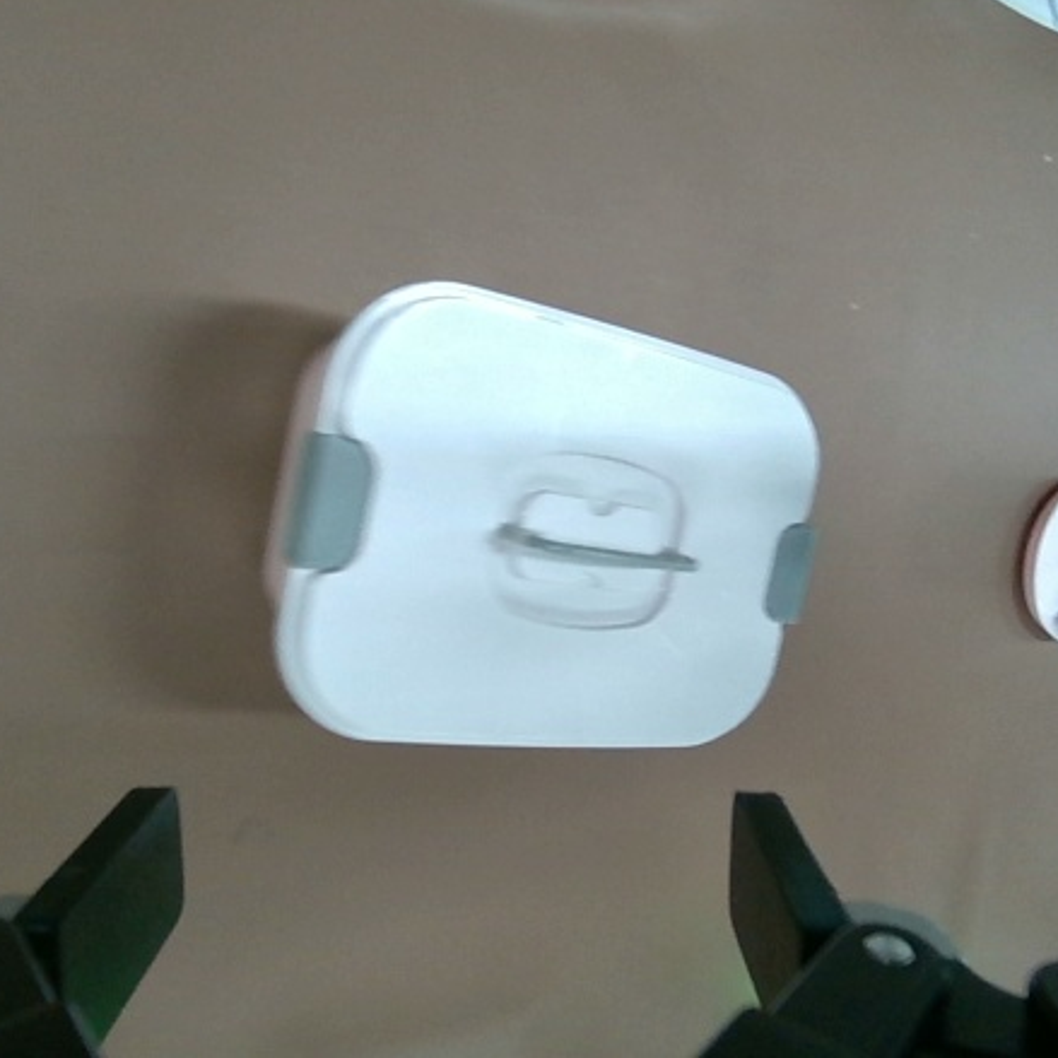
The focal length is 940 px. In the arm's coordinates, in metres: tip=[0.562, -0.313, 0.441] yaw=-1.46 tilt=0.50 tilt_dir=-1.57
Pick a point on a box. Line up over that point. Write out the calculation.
Box: at (543, 529)
Where the gripper would land: (140, 512)
Error right in the image ~ 0.188 m
Error up in the image ~ -0.008 m
Image right, in the arm's axes = (cos(yaw), sin(yaw)) = (cos(-1.46), sin(-1.46)) = (0.111, -0.994)
Image up, in the arm's axes = (-sin(yaw), cos(yaw)) = (0.994, 0.111)
Move = error right * image right + error up * image up = 0.188 * (0.111, -0.994) + (-0.008) * (0.994, 0.111) = (0.013, -0.188) m
Target = tip + move = (0.562, -0.313) + (0.013, -0.188) = (0.575, -0.501) m
Length of the move = sqrt(0.013**2 + (-0.188)**2) = 0.188 m
Already lined up (within 0.02 m)? 0.188 >= 0.02, so no
